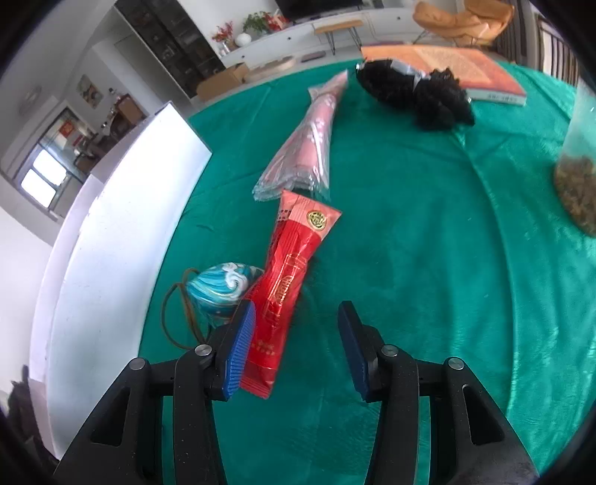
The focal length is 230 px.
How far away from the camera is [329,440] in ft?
0.300

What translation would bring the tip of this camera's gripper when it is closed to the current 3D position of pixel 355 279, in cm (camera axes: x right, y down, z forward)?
(3.5, -1.7, 0.2)

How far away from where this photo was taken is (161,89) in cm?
273.4

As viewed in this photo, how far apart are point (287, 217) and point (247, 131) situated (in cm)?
20.0

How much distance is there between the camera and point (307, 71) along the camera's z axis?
312mm

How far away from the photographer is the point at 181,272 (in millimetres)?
195

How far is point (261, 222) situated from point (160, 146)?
0.160m

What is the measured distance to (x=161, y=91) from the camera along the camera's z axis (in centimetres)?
278.8

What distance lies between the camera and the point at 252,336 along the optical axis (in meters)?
0.112

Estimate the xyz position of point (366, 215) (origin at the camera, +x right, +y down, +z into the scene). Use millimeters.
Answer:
(48, -21, 148)

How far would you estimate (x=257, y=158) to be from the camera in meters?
0.230

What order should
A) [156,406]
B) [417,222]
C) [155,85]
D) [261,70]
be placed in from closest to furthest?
[156,406] → [417,222] → [261,70] → [155,85]

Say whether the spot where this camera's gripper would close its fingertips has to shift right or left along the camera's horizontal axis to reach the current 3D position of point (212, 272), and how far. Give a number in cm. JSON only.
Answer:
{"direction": "left", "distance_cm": 5.2}

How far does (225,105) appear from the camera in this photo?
373 mm

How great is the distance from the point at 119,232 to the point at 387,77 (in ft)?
0.914

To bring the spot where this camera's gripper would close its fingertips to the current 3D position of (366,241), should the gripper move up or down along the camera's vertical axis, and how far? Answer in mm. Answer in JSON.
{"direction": "up", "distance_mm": 40}

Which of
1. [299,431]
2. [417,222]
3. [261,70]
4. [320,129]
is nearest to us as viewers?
[299,431]

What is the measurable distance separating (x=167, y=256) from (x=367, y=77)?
0.260 metres

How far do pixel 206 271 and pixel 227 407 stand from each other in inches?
3.66

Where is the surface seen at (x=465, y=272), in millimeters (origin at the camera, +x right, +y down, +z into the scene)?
(97, 14, 104)

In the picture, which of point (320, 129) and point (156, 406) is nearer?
point (156, 406)

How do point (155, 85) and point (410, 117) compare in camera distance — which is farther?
point (155, 85)

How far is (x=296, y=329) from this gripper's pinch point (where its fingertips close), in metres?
0.013

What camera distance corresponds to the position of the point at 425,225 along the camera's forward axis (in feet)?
0.418

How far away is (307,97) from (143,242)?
266mm

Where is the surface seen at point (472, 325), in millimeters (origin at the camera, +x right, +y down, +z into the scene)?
(95, 42, 91)

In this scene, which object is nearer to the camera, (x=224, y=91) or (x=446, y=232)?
(x=446, y=232)
